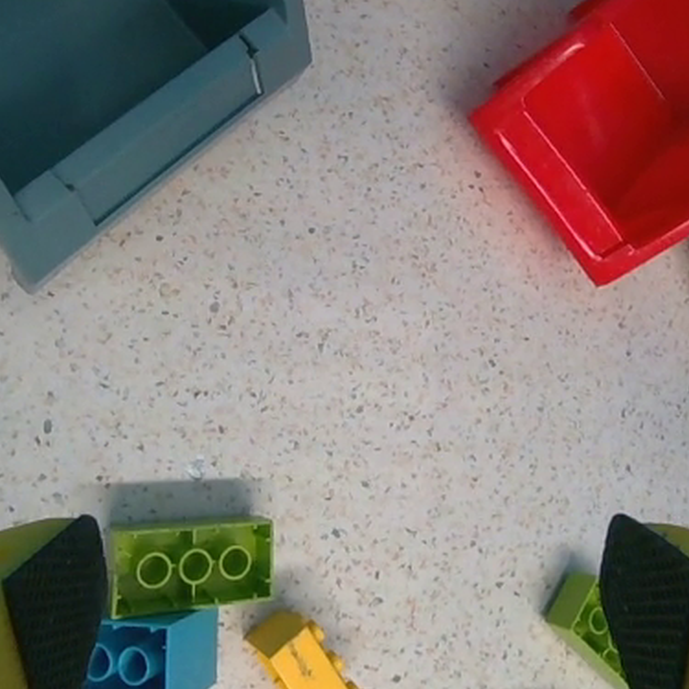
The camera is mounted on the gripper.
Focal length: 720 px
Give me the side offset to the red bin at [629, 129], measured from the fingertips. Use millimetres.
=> Around 175 millimetres right.
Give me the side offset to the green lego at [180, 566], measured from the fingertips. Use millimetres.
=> Around 68 millimetres left.
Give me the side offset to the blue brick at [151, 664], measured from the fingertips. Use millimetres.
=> Around 73 millimetres left.
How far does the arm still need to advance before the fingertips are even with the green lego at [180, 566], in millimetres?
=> It's 130 millimetres.
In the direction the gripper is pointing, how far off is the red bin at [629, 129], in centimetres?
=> About 39.5 centimetres.
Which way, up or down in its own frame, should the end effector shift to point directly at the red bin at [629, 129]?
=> You'd move down.
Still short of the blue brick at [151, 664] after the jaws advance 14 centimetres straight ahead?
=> no
